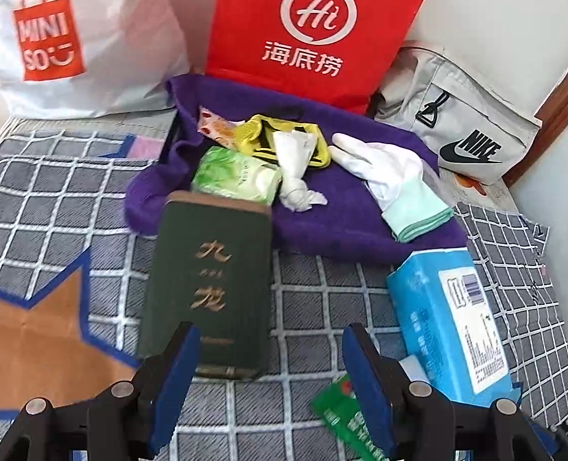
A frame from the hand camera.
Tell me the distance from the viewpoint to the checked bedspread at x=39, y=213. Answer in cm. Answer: 22.5 cm
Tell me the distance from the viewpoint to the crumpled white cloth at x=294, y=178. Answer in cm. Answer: 30.0 cm
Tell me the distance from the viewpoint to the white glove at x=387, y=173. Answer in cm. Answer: 33.2 cm
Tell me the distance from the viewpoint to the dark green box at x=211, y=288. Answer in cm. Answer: 17.8 cm
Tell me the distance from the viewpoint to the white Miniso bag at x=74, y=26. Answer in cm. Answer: 18.5 cm
